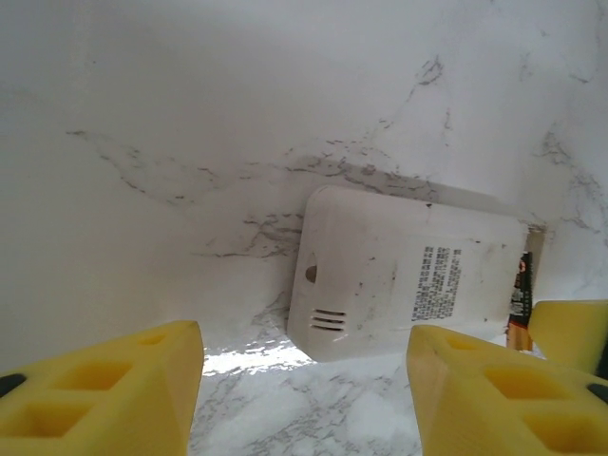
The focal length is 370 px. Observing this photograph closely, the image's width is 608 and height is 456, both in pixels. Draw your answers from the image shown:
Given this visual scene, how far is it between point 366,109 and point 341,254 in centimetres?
5.0

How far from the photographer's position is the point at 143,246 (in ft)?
0.31

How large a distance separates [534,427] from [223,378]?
0.08 metres

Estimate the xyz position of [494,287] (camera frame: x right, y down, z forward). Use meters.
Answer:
(0.074, 0.024, 0.143)

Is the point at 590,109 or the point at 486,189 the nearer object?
the point at 486,189

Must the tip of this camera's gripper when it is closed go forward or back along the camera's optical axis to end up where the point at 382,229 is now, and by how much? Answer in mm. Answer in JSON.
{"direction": "forward", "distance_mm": 18}

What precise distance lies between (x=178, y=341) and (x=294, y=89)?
0.247ft

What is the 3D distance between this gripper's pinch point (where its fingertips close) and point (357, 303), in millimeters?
22

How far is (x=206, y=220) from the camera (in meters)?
0.10

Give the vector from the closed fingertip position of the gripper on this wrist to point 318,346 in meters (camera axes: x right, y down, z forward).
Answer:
(0.004, 0.005, 0.012)

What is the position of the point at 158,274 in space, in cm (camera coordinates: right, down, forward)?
(-3.8, 1.3, 9.8)

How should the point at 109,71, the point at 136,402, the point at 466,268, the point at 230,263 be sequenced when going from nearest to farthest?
the point at 136,402 → the point at 109,71 → the point at 230,263 → the point at 466,268

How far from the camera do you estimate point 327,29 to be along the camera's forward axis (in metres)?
0.11

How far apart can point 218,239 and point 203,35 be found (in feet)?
0.18

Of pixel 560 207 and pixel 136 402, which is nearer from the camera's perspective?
pixel 136 402

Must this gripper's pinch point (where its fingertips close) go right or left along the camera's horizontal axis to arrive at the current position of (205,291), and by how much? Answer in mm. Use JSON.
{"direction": "left", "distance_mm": 28}

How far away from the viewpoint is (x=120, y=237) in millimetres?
92

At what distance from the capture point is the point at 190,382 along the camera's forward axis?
87 mm

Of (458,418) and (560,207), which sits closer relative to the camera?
(458,418)

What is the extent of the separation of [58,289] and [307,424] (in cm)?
9.2

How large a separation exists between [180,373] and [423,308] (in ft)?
0.26

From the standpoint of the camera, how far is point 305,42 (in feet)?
0.36

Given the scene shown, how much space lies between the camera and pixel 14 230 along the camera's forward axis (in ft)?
0.27

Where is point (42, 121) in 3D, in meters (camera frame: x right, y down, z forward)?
(-0.057, -0.023, 0.081)

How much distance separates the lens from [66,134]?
83 mm

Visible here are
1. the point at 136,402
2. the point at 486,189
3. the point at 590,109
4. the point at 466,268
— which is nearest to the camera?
the point at 136,402

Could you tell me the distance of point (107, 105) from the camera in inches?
3.41
